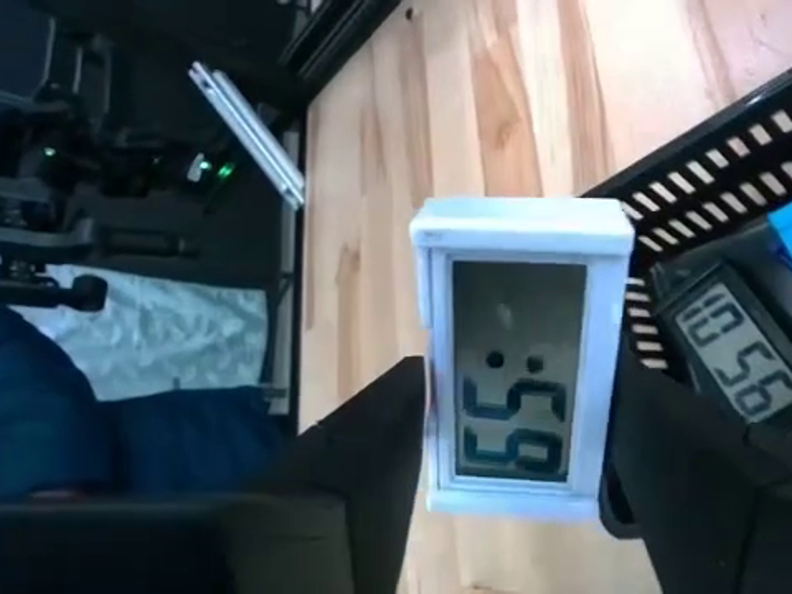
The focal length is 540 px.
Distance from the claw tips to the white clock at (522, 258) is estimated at 3.2 cm.
